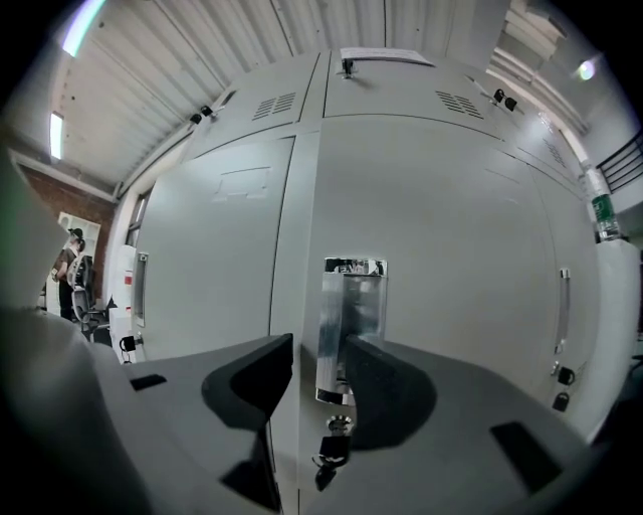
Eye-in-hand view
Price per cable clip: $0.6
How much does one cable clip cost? One cable clip costs $0.6.
How far away from the viewer does the locker handle at pixel (340,312) sit, in cm? 10.0 centimeters
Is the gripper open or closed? Partly open
If I drew a straight line from the point at (259,205) to the locker handle at pixel (340,312), how long would it be, in cm? 11.7 centimeters
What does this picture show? A wide-angle view of a gripper's two dark-tipped fingers in front of grey metal cabinet doors with shiny handles, with a person in the background on the left.
